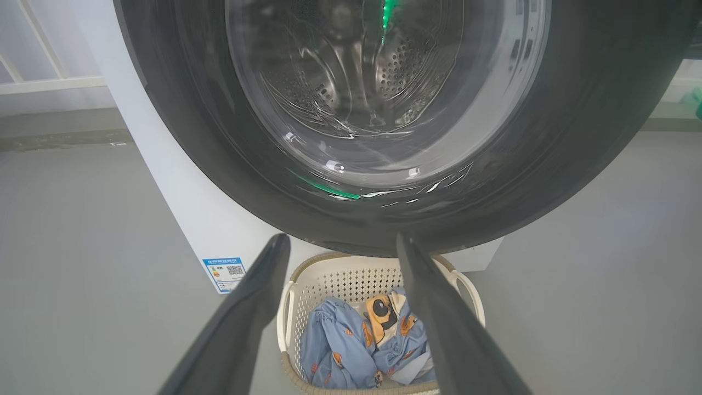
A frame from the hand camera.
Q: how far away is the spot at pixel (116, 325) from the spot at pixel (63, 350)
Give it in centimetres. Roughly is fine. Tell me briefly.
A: That's roughly 9 cm.
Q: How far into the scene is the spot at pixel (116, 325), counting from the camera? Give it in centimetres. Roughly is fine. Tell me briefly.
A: I'd estimate 50 cm.
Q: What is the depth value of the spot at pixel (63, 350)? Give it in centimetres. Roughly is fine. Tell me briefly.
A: The camera is 46 cm from the spot at pixel (63, 350).
